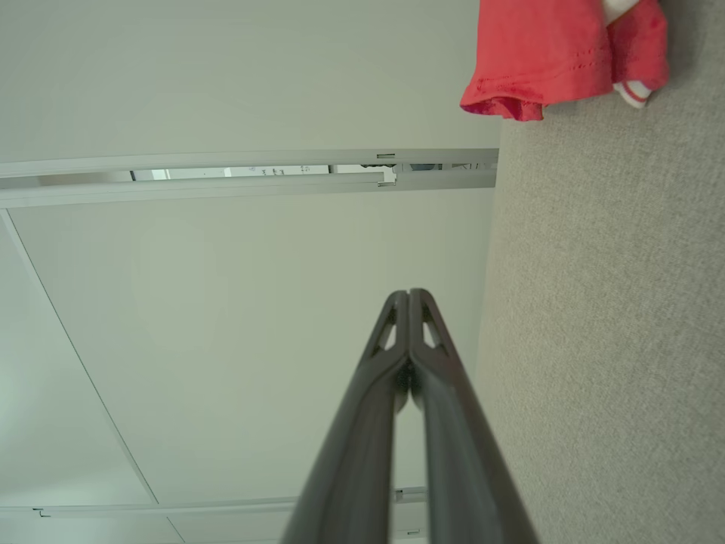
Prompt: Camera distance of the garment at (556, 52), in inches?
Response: 6.5

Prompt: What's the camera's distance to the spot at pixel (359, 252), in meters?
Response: 0.796

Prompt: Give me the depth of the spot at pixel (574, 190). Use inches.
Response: 9.0

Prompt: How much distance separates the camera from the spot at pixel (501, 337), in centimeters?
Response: 39.0

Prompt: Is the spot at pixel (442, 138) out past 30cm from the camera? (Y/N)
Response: Y

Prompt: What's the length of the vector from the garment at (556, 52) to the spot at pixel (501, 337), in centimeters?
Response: 28.9

